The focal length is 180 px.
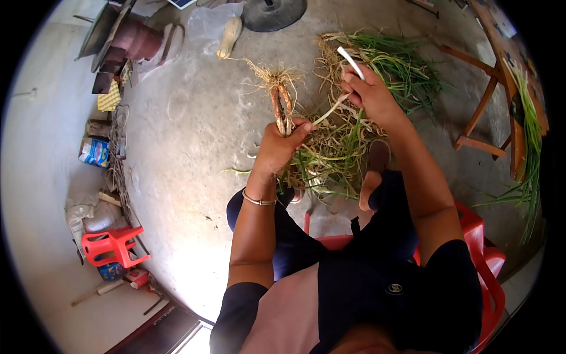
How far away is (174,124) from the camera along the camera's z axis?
3.363ft

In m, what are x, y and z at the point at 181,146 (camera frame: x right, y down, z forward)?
(-0.612, -0.186, 1.025)

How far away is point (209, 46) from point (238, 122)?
1.984 ft

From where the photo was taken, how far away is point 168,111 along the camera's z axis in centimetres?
102.7

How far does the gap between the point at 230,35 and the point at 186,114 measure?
0.544 meters

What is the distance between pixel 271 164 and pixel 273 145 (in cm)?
3.1

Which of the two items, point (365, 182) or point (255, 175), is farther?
point (365, 182)

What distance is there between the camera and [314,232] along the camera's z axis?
2.764 feet

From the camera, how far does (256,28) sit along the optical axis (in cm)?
76.5

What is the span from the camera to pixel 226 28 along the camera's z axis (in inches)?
29.02

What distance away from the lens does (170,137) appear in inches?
41.28

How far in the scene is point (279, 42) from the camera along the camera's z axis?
75.9 cm

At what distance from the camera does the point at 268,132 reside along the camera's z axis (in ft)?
0.968

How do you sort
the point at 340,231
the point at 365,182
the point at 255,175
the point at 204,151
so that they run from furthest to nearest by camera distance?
the point at 204,151, the point at 340,231, the point at 365,182, the point at 255,175

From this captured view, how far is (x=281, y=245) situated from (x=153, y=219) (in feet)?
4.376

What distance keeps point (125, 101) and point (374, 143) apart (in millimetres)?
2165

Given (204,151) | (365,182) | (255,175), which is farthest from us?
(204,151)

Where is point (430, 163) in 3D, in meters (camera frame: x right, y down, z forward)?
(0.245, -0.020, 0.213)

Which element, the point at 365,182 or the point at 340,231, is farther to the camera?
the point at 340,231

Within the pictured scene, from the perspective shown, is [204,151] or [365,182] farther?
[204,151]

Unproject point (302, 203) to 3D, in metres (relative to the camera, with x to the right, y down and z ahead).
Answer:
(0.115, 0.127, 0.835)

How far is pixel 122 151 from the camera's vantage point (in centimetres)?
125.3

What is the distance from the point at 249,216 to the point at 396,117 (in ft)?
0.986
